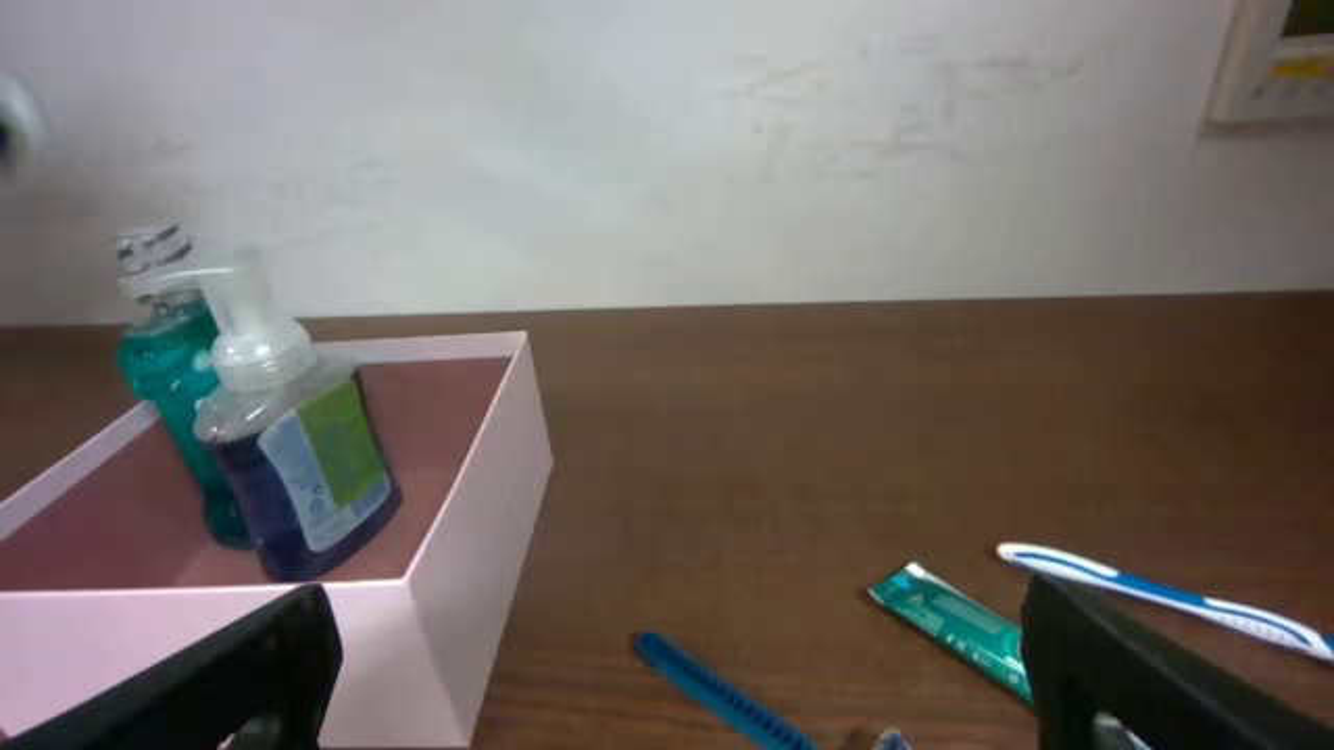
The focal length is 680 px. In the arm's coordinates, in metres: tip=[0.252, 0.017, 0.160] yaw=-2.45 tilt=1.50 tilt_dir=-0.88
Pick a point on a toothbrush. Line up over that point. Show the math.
Toothbrush: pixel (1266, 626)
Going straight down, the gripper lands: below the image
Error right in the image ≈ 0.236 m
Error up in the image ≈ 0.127 m
Image right, in the arm's axes = (cos(yaw), sin(yaw)) = (cos(-2.45), sin(-2.45)) = (-0.770, -0.638)
Image up, in the arm's axes = (-sin(yaw), cos(yaw)) = (0.638, -0.770)
Move = error right · image right + error up · image up = 0.236 · (-0.770, -0.638) + 0.127 · (0.638, -0.770) = (-0.101, -0.248) m
Goal = tip + move = (0.252, 0.017) + (-0.101, -0.248) = (0.151, -0.231) m
Distance to move = √((-0.101)² + (-0.248)²) = 0.268 m
Lined up already (within 0.02 m)? 0.268 ≥ 0.02, so no
